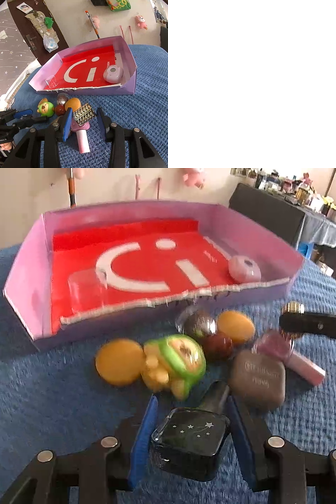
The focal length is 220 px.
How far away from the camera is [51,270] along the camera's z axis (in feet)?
0.837

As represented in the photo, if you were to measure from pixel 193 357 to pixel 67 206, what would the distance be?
1.363 m

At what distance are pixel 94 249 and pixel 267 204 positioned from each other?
131.6 cm

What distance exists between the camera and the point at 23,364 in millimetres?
160

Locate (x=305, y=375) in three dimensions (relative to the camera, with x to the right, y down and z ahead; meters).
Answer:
(0.126, 0.036, 0.172)

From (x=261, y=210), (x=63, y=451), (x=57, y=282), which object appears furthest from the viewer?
(x=261, y=210)

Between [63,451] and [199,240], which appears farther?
[199,240]

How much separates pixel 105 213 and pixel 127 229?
4.7cm

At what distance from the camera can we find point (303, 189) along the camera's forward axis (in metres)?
1.021

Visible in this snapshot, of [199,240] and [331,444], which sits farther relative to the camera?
[199,240]

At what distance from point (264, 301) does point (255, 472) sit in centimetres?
22.9

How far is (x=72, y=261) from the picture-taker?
0.901ft

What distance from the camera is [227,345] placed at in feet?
0.569

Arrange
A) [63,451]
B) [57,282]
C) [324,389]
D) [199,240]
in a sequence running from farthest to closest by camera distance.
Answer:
[199,240], [57,282], [324,389], [63,451]

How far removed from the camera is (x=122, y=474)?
0.063m

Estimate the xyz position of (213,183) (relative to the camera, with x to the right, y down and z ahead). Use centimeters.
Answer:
(28.8, -109.1, 126.4)

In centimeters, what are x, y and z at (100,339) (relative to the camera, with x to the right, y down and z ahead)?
(-5.9, 0.2, 18.7)

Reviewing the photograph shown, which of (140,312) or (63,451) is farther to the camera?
(140,312)

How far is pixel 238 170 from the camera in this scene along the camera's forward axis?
123.2 centimetres

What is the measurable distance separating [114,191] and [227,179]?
811mm

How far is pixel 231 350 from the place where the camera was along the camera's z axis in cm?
17.4

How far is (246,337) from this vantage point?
0.188 metres

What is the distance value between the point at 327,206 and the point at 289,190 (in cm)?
41.1
